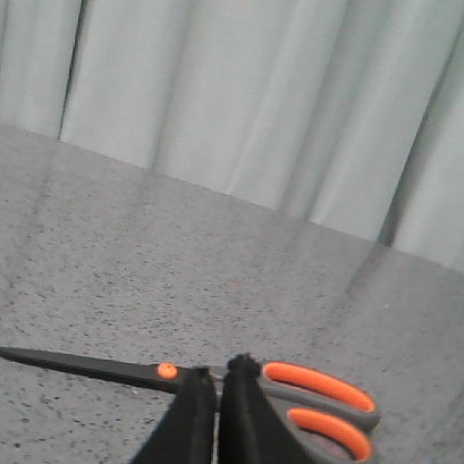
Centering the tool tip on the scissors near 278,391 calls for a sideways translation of 33 mm to the right.
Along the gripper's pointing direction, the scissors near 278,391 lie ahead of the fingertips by 151 mm.
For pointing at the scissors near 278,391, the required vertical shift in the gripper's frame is down.
